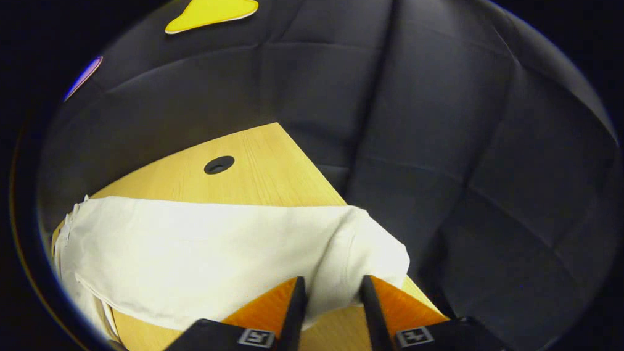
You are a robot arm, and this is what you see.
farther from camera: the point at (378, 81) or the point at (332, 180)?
In this photo, of the point at (378, 81) and the point at (332, 180), the more distant one is the point at (332, 180).
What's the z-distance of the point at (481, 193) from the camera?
The point at (481, 193) lies at roughly 0.308 meters from the camera.
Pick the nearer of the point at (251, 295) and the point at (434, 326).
Of the point at (251, 295) and the point at (434, 326), nearest the camera position is the point at (434, 326).
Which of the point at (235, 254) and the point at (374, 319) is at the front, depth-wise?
Looking at the point at (235, 254) and the point at (374, 319), what sits nearer the lens is the point at (374, 319).
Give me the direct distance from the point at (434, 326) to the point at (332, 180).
Going straight from the point at (434, 326) to the point at (332, 180) covers 0.506 meters.
